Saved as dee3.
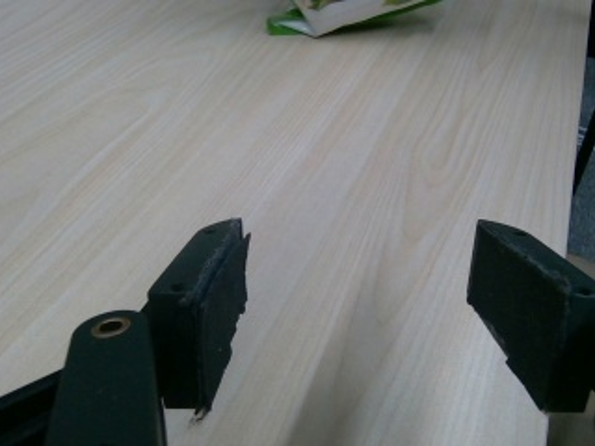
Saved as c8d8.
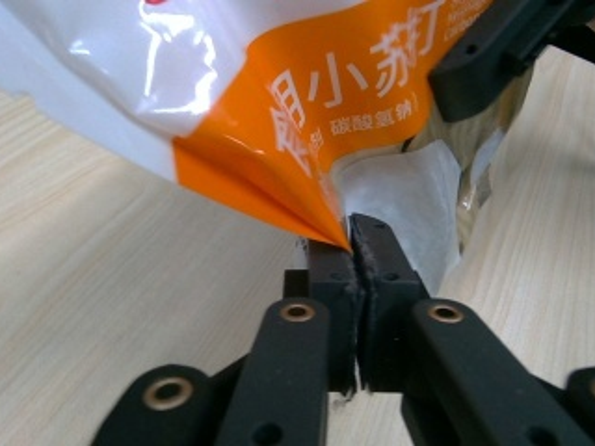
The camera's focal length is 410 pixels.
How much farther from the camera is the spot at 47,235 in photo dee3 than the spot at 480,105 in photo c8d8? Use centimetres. 7.0 cm.
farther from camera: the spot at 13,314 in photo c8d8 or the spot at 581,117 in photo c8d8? The spot at 581,117 in photo c8d8.
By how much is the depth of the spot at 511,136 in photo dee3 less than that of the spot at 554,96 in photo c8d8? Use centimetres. 8.2 cm.
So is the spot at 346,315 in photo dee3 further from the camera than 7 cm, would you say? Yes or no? Yes.
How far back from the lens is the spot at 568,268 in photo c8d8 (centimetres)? 21.3 cm.
